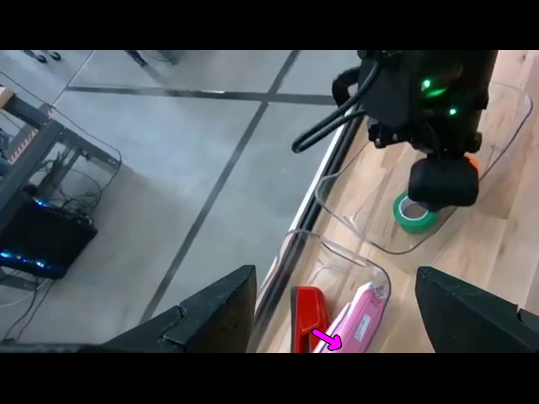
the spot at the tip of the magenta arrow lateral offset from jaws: 2 centimeters to the right.
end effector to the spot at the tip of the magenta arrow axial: 20 centimeters.
